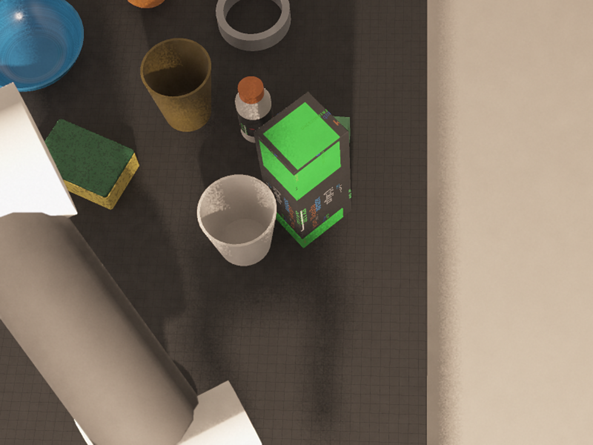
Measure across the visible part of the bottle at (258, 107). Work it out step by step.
Physical size ≈ 4.0 cm
Endpoints: (237, 112), (271, 105)
Size in the image = sqrt((271 - 237)^2 + (112 - 105)^2) = 35 px
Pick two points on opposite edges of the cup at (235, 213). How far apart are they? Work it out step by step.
Physical size ≈ 10.1 cm
Endpoints: (227, 261), (243, 175)
Size in the image = sqrt((243 - 227)^2 + (261 - 175)^2) = 87 px
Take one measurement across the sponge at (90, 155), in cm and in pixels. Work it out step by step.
Physical size ≈ 7.6 cm
Endpoints: (74, 193), (99, 135)
Size in the image = sqrt((99 - 74)^2 + (193 - 135)^2) = 63 px
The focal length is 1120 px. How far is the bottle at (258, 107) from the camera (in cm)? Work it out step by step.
Distance = focal length * physical size / size in the image = 1120 * 4.0 / 35 = 128.0 cm
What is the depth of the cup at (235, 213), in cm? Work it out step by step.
Distance = focal length * physical size / size in the image = 1120 * 10.1 / 87 = 130.0 cm
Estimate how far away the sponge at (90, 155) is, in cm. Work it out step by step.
Distance = focal length * physical size / size in the image = 1120 * 7.6 / 63 = 135.1 cm
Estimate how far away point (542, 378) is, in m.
2.038
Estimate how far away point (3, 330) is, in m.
1.296
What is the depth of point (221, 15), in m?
1.434
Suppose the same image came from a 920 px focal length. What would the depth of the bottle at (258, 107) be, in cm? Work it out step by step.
Distance = focal length * physical size / size in the image = 920 * 4.0 / 35 = 105.1 cm
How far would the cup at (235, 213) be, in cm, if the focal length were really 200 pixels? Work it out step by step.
Distance = focal length * physical size / size in the image = 200 * 10.1 / 87 = 23.2 cm
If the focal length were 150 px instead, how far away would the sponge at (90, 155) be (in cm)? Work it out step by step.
Distance = focal length * physical size / size in the image = 150 * 7.6 / 63 = 18.1 cm
